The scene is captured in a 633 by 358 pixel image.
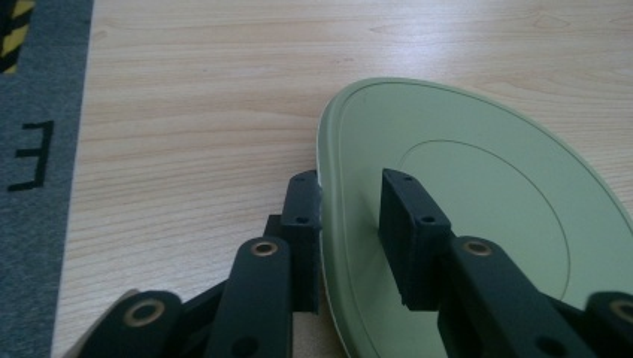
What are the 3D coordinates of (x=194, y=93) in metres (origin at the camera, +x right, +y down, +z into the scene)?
(-0.063, -0.044, 0.166)

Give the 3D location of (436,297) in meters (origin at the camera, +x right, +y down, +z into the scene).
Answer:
(0.029, 0.029, 0.079)

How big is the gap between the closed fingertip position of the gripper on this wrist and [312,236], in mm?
40

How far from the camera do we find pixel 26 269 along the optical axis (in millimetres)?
686

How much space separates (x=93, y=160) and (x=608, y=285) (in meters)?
0.21

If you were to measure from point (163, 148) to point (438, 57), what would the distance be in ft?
0.55

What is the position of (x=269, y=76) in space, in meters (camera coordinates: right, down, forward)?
(-0.026, -0.056, 0.177)

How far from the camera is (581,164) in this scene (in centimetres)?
16.5

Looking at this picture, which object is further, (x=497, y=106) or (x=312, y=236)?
(x=497, y=106)

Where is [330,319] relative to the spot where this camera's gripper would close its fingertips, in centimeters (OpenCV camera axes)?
(-0.4, 4.6, 1.0)

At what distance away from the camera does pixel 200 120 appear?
158mm

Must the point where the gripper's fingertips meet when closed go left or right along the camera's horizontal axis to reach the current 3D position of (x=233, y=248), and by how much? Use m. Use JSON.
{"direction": "left", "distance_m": 0.043}

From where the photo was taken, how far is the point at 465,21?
224mm

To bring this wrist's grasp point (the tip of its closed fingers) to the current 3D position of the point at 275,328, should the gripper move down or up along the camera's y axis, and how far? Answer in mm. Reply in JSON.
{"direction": "down", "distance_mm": 17}

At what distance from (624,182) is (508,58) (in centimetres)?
9.7

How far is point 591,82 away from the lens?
20.7cm

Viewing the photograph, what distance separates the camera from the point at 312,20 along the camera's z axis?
0.671 ft

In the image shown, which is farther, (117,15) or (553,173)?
(117,15)

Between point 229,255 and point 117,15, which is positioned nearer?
point 229,255

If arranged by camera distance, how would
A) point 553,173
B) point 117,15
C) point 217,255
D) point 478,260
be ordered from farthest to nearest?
point 117,15
point 553,173
point 217,255
point 478,260

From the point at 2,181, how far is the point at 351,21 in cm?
96.2

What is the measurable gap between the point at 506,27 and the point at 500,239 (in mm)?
170

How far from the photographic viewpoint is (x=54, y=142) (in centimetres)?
83.3

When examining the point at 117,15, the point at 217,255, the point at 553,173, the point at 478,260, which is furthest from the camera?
the point at 117,15

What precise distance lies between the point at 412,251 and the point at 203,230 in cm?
8.9

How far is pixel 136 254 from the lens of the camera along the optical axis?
0.412 feet

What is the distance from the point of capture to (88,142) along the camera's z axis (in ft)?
0.48
